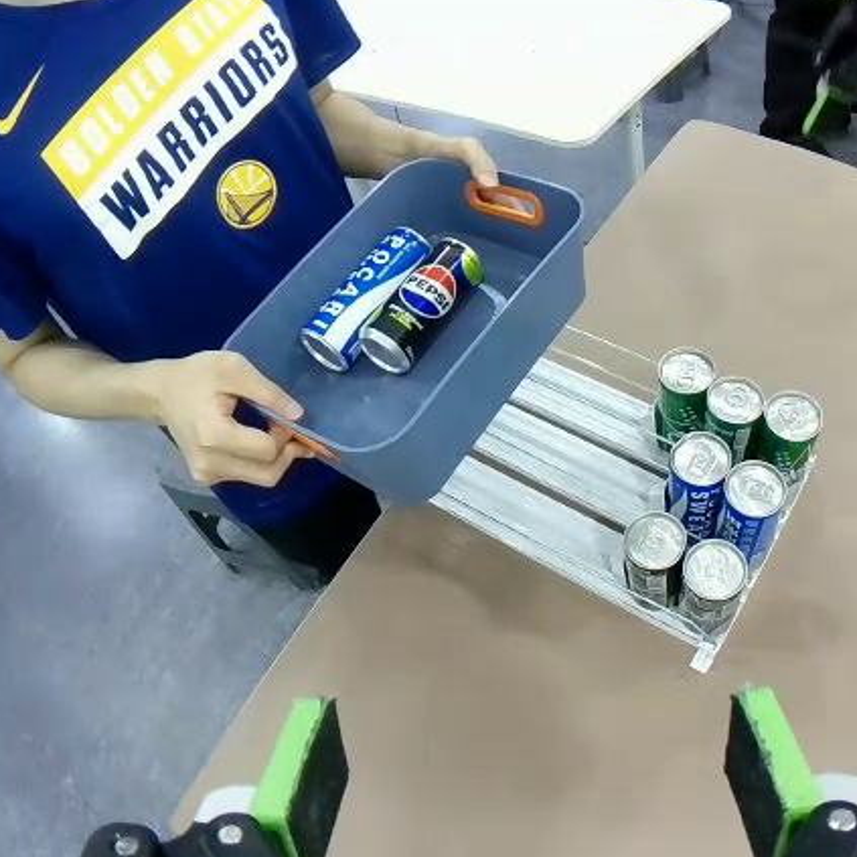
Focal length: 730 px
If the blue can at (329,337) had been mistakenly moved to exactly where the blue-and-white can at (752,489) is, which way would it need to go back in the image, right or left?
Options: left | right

left

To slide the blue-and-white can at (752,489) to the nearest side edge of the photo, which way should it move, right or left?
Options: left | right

right

